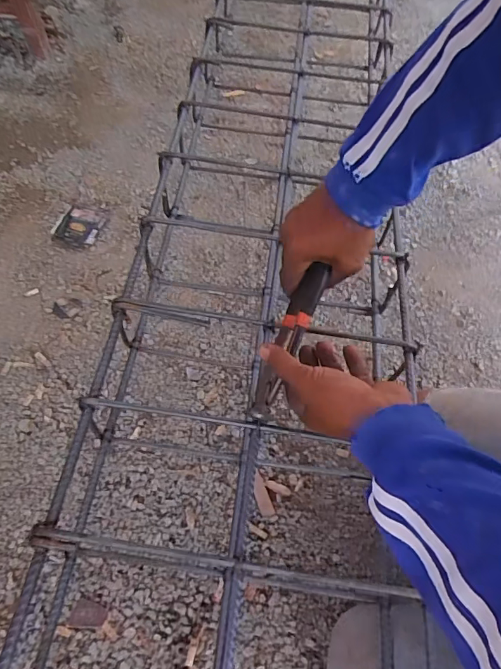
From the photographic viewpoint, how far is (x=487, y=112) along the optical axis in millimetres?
320

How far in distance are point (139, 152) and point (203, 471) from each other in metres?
0.748

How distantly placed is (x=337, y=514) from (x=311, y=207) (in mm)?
445

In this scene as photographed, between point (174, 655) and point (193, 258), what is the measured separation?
2.108ft

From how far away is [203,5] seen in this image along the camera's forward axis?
1384 mm

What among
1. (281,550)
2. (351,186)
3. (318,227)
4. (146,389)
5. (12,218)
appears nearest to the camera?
(351,186)

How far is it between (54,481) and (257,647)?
0.361 meters

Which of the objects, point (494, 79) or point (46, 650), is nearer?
point (494, 79)

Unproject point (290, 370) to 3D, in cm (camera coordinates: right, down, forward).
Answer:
(3.4, 3.0, 39.0)

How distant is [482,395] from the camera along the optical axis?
1.886 ft

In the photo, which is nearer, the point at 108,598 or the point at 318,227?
the point at 318,227

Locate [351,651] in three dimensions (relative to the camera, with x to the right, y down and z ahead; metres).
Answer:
(0.105, 0.330, 0.478)

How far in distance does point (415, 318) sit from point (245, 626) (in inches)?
22.34

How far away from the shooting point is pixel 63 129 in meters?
1.073

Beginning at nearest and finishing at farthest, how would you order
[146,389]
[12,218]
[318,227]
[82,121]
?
[318,227] → [146,389] → [12,218] → [82,121]

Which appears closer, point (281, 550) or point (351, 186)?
point (351, 186)

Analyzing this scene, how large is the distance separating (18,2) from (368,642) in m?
1.370

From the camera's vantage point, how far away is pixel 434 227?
0.967m

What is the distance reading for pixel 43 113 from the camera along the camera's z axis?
3.596 feet

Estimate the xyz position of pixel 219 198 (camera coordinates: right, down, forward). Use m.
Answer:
(-0.068, -0.295, 0.997)

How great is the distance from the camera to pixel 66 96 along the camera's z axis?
1.123 meters

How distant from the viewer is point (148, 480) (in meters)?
0.684

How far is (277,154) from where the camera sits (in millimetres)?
1089
